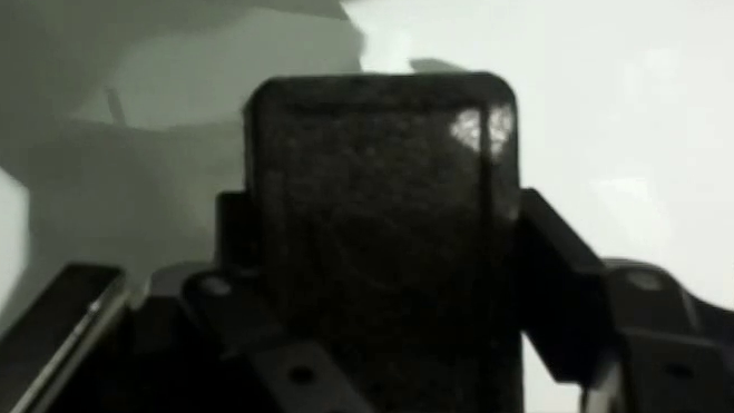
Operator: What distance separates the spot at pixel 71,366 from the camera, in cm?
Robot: Roughly 10.0 centimeters from the viewpoint.
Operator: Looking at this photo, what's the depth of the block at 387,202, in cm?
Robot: 15.9 centimeters.
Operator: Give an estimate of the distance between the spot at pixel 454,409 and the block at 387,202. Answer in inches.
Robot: 1.6 inches
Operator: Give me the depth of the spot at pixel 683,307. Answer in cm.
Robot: The depth is 12.7 centimeters.
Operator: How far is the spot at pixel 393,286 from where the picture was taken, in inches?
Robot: It's about 6.1 inches away.
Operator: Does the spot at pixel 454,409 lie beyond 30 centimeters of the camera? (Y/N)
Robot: N
